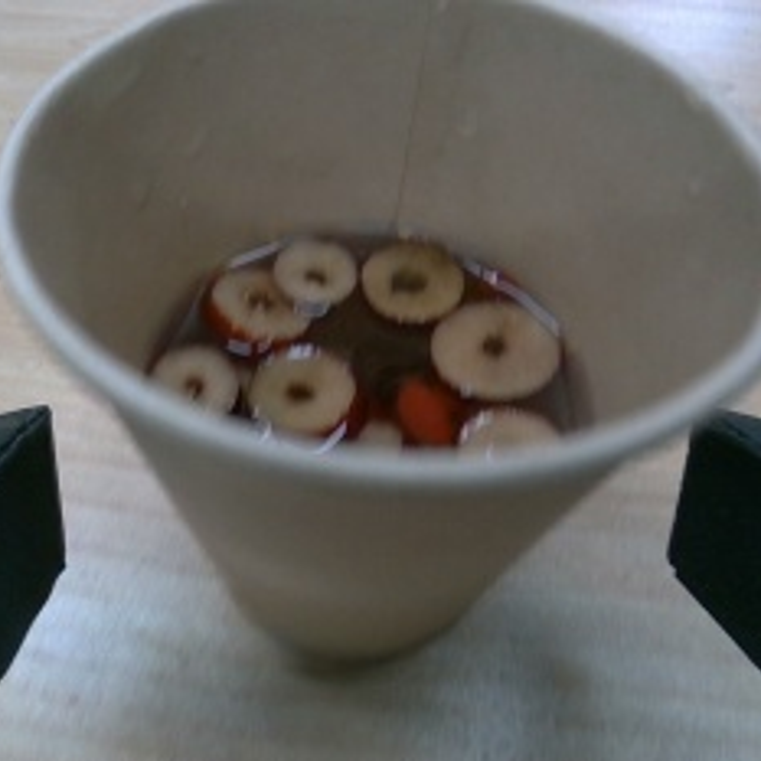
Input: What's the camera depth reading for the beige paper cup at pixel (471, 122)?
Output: 10.3 cm.
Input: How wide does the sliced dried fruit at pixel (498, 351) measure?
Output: 1.8 cm.
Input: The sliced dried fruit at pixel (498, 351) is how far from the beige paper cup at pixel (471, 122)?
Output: 3.3 cm.
